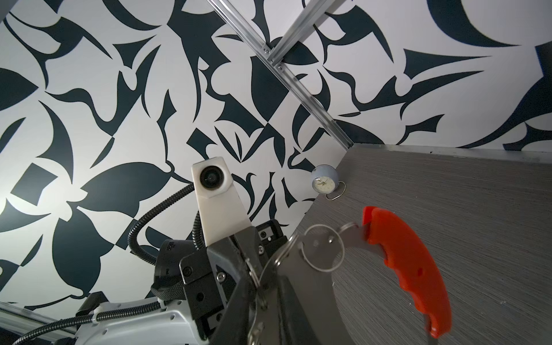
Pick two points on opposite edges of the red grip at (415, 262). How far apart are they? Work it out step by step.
True span: about 2.4 cm
Edges: (397, 275), (429, 253)
Span in the image = sqrt((429 - 397)^2 + (275 - 253)^2) = 39 px
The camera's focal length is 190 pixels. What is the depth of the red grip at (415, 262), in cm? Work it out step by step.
Depth = focal length * true span / span in the image = 190 * 2.4 / 39 = 11.7 cm
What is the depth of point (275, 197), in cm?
73.4
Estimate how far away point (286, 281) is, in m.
0.085
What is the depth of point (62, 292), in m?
0.584
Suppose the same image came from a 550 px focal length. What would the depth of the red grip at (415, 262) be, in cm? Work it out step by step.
Depth = focal length * true span / span in the image = 550 * 2.4 / 39 = 33.8 cm
